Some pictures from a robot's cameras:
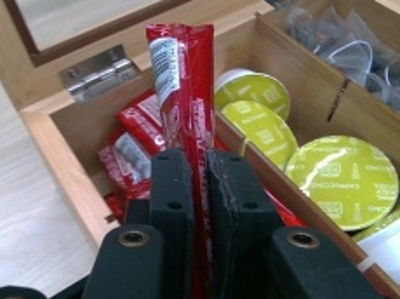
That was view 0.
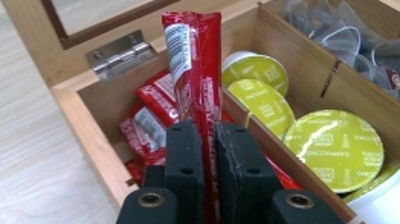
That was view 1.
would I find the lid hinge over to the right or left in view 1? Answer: Left.
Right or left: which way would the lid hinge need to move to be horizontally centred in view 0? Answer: Right.
